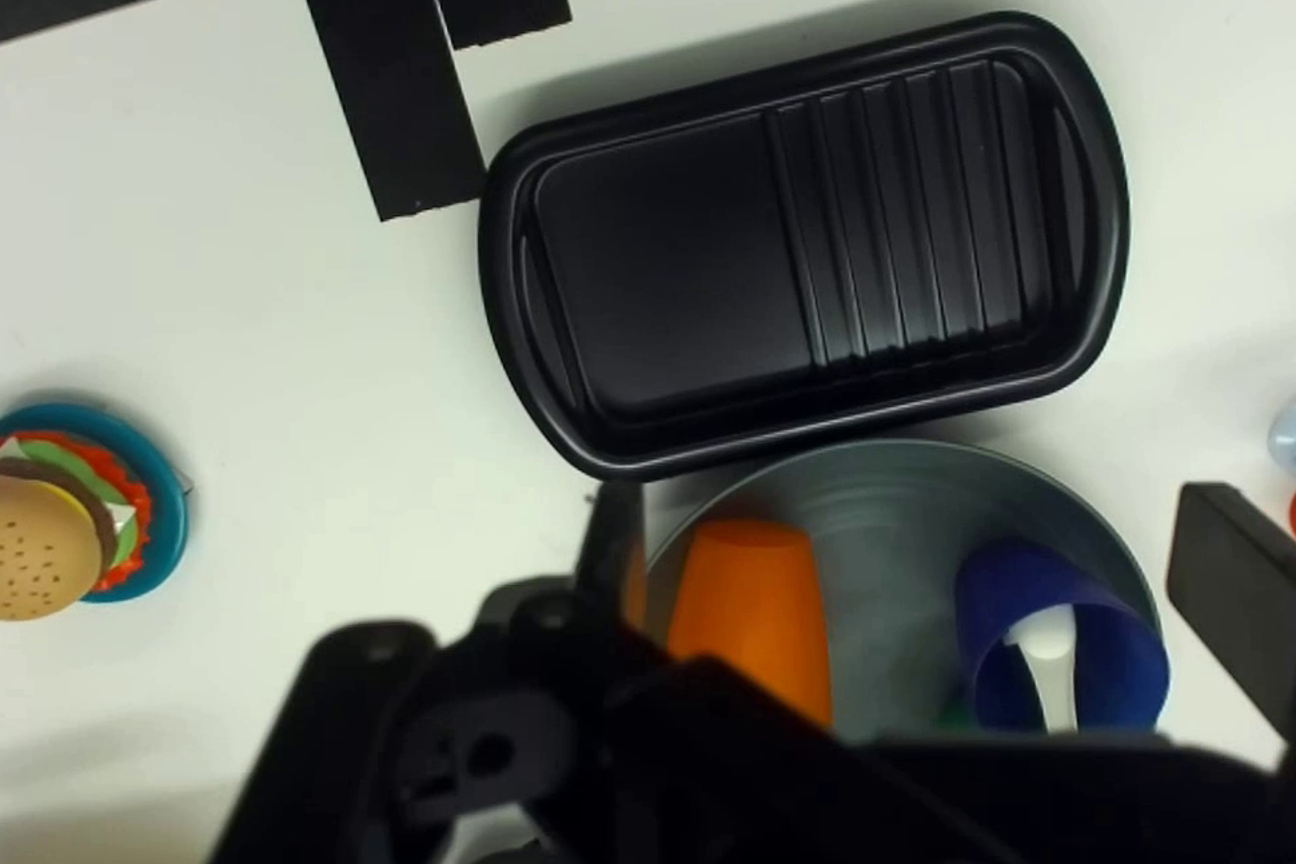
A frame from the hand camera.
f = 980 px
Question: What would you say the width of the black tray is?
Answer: 149 millimeters

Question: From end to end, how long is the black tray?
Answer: 254 millimeters

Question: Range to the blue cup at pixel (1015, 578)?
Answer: 402 millimeters

